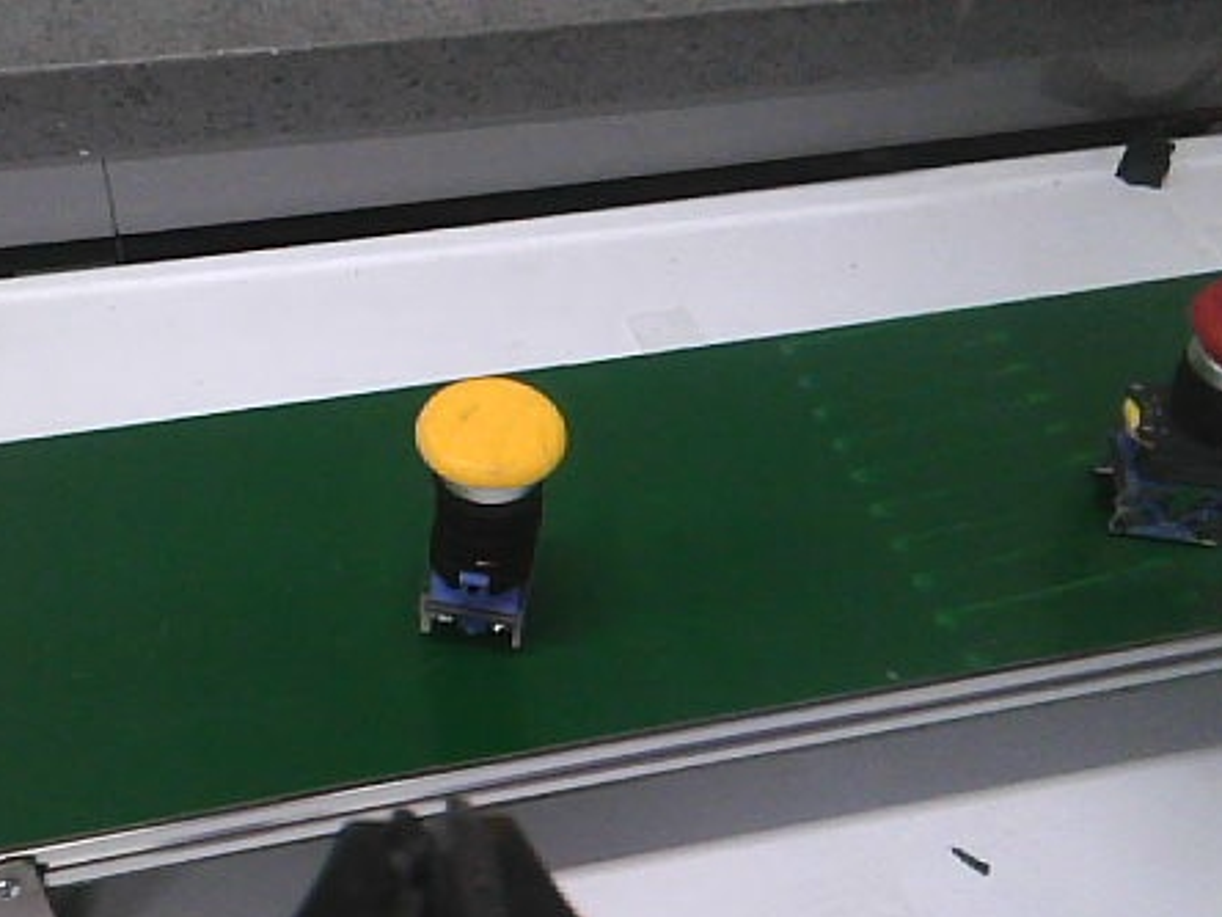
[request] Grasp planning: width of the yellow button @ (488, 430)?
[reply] 1.4 inches
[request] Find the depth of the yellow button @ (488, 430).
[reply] 13.0 inches
